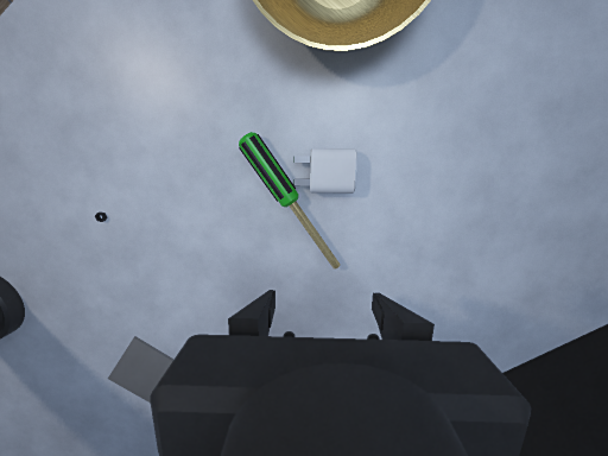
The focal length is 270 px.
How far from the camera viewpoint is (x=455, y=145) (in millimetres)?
263

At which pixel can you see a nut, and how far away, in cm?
[103,216], 29.5 cm

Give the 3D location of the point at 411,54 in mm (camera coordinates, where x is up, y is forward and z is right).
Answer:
(158, 245, 97)

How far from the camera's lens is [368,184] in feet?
0.908

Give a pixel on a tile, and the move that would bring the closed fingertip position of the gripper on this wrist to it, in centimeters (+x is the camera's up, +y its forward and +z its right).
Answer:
[140,368], offset (-13.8, 18.5, -22.2)

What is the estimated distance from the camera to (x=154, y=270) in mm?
314

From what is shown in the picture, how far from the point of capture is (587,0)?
0.228 meters

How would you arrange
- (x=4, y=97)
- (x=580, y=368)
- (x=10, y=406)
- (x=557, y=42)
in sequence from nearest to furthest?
(x=557, y=42) < (x=4, y=97) < (x=10, y=406) < (x=580, y=368)

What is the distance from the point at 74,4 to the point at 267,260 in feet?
0.987

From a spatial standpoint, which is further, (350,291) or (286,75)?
(350,291)

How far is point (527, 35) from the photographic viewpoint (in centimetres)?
23.7

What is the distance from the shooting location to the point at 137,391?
0.358 m

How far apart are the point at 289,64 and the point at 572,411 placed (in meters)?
0.628

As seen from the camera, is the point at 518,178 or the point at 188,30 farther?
the point at 518,178

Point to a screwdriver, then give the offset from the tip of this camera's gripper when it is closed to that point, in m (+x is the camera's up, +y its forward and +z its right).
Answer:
(280, 187), offset (0.083, 0.097, -0.034)

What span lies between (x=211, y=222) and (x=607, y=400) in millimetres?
619

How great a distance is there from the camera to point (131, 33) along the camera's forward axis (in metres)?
0.251

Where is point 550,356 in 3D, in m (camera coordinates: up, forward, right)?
(-0.235, 0.492, 0.449)

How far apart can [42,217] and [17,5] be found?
204 millimetres

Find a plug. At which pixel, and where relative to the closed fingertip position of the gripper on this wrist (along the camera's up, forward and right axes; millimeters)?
(330, 170), offset (97, 89, 13)

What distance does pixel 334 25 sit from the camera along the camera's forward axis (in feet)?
0.768
